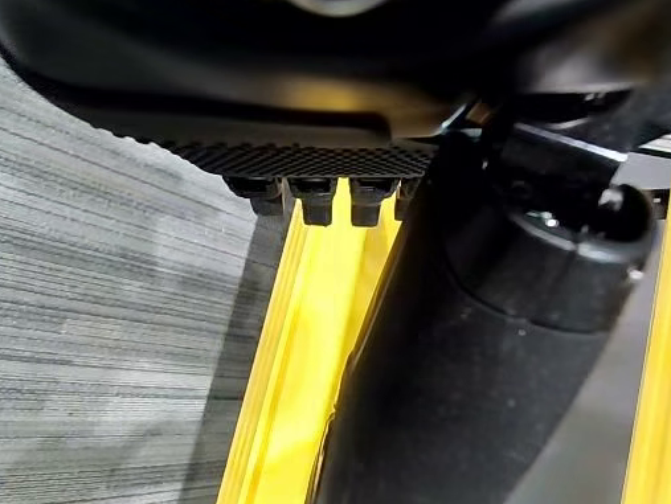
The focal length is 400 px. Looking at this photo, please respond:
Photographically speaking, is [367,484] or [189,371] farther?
[189,371]

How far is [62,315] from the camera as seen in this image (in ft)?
1.701

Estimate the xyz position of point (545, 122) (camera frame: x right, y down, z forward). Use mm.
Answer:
(36, -22, 66)

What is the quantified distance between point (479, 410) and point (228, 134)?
7.5 cm

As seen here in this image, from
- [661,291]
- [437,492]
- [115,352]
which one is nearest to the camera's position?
[437,492]

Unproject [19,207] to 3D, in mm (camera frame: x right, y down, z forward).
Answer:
(-369, -53, 485)

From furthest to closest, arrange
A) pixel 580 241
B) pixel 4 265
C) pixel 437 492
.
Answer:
pixel 4 265 > pixel 437 492 > pixel 580 241

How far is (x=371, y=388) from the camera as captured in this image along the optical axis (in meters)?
0.097

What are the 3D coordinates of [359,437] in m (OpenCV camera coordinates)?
(0.006, 0.047, 0.103)

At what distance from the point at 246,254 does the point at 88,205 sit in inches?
9.16

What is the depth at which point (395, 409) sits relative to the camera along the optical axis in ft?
0.305

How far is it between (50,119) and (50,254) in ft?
0.534

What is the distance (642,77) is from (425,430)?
3.09 inches

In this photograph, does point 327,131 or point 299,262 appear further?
point 299,262

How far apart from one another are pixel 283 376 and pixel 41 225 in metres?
0.344

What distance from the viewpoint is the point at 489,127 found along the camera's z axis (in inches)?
2.77

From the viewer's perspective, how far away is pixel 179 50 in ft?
0.178

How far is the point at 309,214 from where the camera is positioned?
17.0 cm

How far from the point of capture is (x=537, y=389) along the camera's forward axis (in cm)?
8.0

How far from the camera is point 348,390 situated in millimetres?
108

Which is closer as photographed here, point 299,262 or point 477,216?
point 477,216

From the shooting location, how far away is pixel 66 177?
0.510 metres

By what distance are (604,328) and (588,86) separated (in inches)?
1.74
